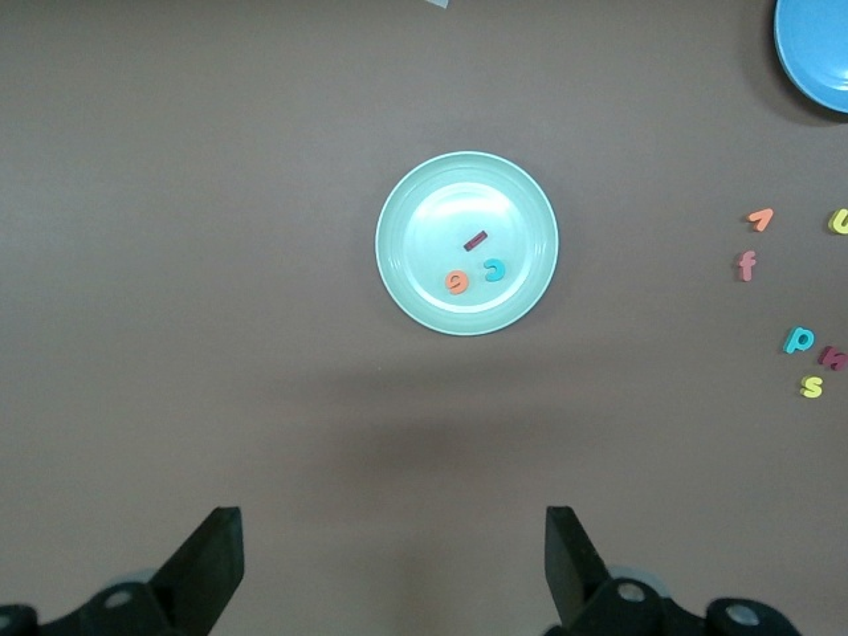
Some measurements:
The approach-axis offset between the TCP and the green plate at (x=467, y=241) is 420mm.
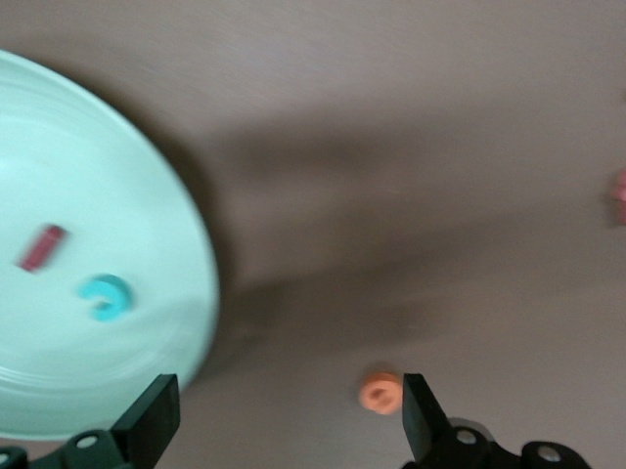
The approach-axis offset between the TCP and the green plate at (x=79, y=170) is 18mm.
